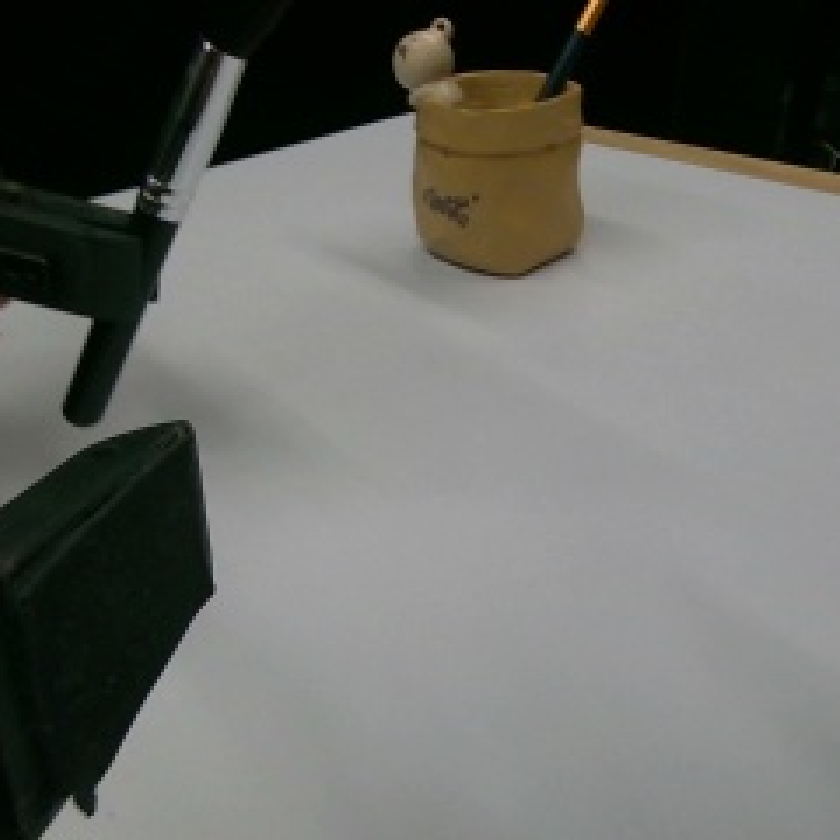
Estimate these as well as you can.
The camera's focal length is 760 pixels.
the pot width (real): 7.6 centimetres.
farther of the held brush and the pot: The pot.
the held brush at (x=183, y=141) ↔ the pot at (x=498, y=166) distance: 16.4 centimetres.
